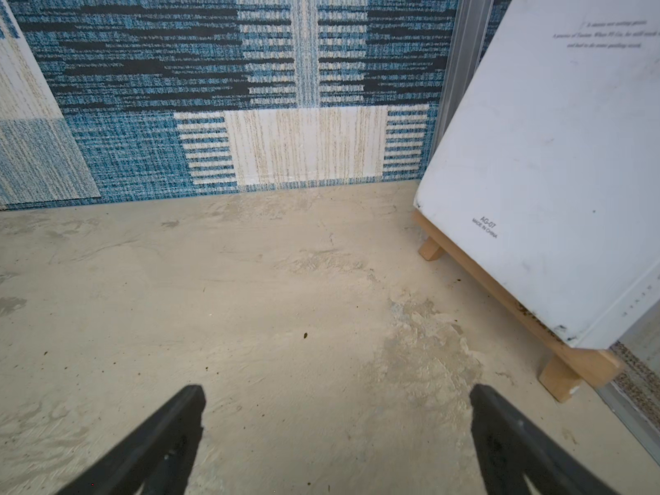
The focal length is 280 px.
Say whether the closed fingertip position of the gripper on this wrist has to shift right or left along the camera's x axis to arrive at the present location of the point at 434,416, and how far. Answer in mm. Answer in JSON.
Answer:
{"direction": "right", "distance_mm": 70}

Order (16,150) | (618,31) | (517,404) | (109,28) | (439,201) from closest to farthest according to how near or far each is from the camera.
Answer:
(618,31), (517,404), (439,201), (109,28), (16,150)

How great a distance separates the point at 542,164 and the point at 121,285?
38.2 centimetres

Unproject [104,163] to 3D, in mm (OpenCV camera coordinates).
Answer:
(-337, -117, 423)

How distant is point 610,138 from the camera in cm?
14.7

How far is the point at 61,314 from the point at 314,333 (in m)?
0.236

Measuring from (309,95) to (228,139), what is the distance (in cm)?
13.9

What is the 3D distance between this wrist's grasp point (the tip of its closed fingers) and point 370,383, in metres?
0.128

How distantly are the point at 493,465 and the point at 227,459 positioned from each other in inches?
6.26

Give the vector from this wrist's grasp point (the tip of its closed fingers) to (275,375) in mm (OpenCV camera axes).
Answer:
(-45, 43, 121)

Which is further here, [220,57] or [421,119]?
[421,119]

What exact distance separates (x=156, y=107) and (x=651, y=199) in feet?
1.661

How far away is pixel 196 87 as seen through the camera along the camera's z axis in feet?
1.278

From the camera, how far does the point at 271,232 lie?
363 millimetres

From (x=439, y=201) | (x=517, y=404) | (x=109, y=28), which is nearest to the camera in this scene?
(x=517, y=404)

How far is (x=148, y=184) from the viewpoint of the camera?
447 millimetres

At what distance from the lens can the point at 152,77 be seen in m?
0.376

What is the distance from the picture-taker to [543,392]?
20.9cm

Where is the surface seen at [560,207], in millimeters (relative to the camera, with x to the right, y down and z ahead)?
(141, -23, 166)

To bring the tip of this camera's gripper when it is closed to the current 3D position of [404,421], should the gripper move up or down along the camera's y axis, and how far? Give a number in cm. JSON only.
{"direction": "down", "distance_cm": 6.2}

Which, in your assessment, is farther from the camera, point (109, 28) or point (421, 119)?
point (421, 119)

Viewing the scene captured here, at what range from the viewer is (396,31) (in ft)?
1.276

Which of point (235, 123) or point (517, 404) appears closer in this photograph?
point (517, 404)

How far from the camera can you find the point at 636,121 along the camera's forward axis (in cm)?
13.8

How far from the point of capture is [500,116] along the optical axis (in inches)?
8.29

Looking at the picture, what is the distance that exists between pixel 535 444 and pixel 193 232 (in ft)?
1.237

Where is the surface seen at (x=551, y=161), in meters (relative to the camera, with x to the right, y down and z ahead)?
(0.142, -0.051, 0.173)
